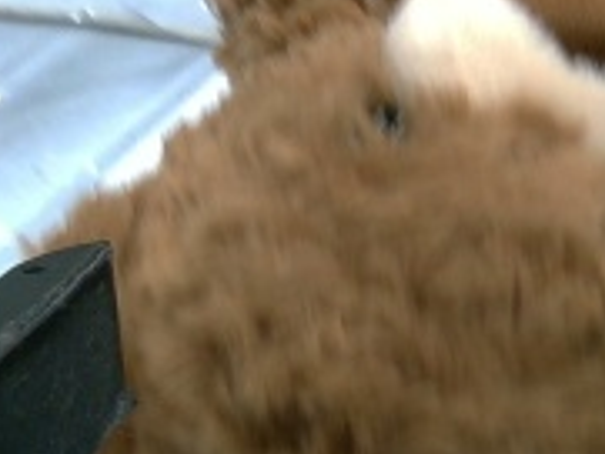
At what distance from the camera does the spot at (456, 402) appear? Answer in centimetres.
8.4 centimetres.

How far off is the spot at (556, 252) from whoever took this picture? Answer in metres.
0.085 metres.

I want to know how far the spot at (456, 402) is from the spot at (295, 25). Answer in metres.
0.137 metres.

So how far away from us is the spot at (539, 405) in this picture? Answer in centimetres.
8.3 centimetres.

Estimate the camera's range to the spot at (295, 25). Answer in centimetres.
19.6 centimetres.

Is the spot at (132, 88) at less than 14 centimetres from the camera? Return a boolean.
False

